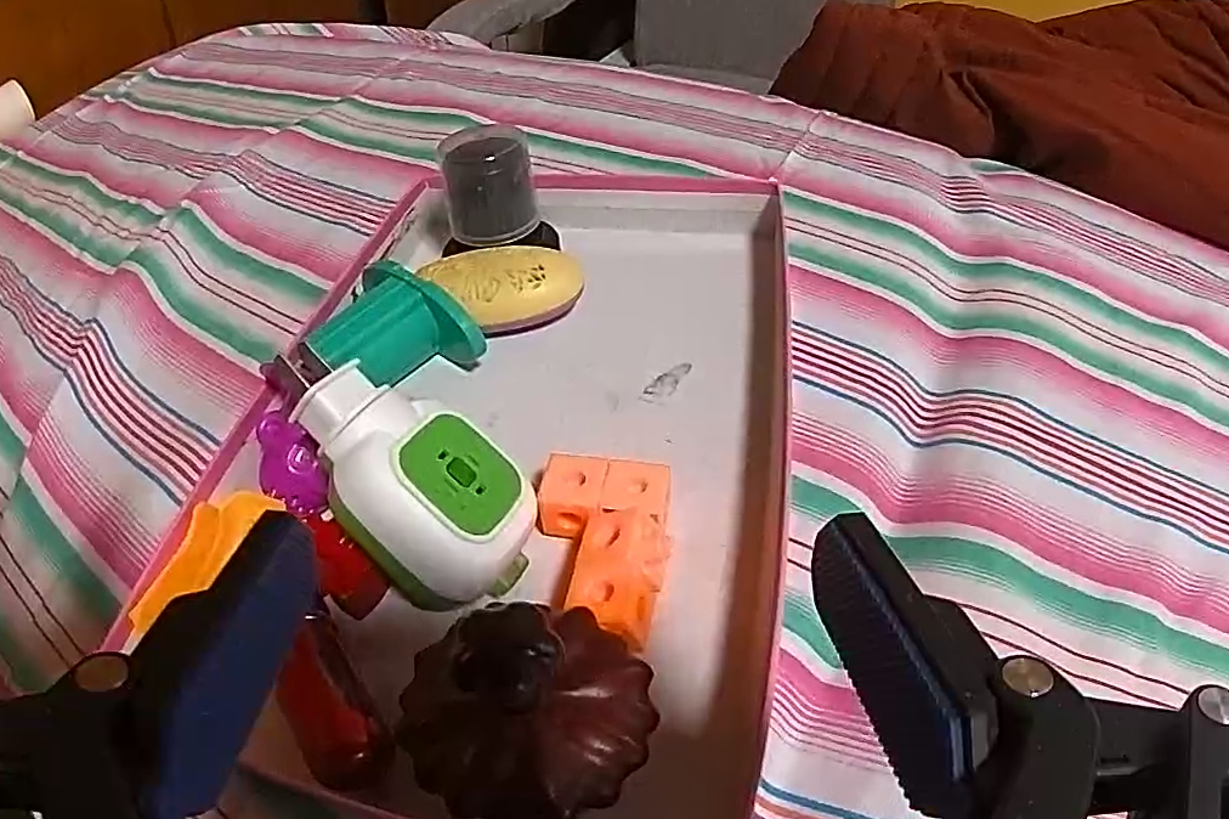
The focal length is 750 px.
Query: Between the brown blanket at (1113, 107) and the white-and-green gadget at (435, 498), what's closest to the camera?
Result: white-and-green gadget
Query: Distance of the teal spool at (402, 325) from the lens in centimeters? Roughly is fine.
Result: 29
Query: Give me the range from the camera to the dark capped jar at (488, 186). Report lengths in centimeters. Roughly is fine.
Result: 33
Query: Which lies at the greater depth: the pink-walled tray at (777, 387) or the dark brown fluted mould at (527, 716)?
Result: pink-walled tray
